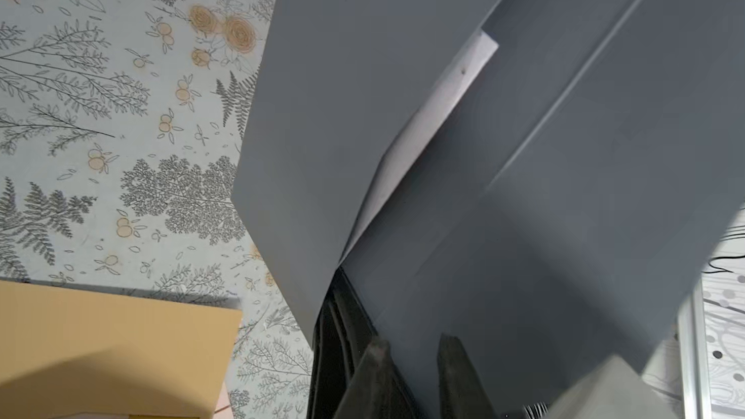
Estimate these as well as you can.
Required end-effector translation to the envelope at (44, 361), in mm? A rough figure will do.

left: 277 / down: 156 / forward: 104

